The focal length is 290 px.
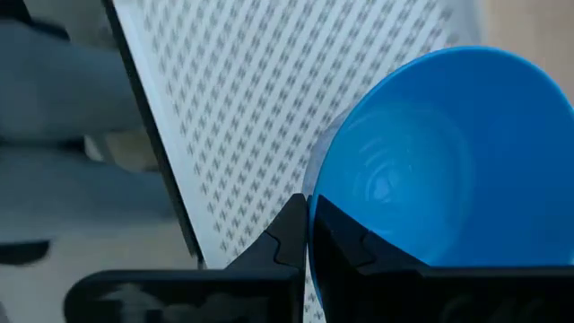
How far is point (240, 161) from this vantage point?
0.216 meters

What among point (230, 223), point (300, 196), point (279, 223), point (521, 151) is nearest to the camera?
point (279, 223)

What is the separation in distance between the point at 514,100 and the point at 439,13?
89 mm

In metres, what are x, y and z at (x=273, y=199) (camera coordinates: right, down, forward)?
(-0.010, 0.029, 0.217)

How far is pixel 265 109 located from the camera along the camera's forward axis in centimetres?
20.8

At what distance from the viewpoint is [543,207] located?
126 mm

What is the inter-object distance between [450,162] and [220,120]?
15.2cm

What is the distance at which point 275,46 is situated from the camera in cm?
19.6

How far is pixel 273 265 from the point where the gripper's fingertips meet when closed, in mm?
52

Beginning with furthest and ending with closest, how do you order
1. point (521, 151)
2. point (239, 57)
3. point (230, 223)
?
1. point (230, 223)
2. point (239, 57)
3. point (521, 151)

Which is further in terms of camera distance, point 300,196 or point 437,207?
point 437,207

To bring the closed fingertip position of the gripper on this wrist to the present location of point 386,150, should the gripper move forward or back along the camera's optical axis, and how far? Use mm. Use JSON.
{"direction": "forward", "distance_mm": 31}

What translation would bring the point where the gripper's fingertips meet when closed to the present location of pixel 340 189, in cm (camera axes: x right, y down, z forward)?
(1.5, -0.5, 2.7)

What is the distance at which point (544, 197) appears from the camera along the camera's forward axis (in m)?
0.125

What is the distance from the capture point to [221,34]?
20.2 cm

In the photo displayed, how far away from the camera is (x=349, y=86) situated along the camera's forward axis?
0.193 metres

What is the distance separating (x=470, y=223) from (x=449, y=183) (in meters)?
0.022

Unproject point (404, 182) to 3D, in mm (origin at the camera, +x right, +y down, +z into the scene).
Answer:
(59, 11, 145)

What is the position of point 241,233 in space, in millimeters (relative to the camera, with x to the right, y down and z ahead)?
(-34, 57, 226)

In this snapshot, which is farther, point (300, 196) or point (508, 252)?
point (508, 252)

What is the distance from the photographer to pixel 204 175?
0.222m

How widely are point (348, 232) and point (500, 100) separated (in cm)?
9.5

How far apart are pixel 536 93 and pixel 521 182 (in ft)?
0.139

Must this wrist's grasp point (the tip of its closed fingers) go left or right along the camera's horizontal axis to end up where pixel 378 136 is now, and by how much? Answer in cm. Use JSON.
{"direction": "right", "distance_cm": 3.2}

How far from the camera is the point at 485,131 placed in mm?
132

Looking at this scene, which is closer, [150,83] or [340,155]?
[340,155]
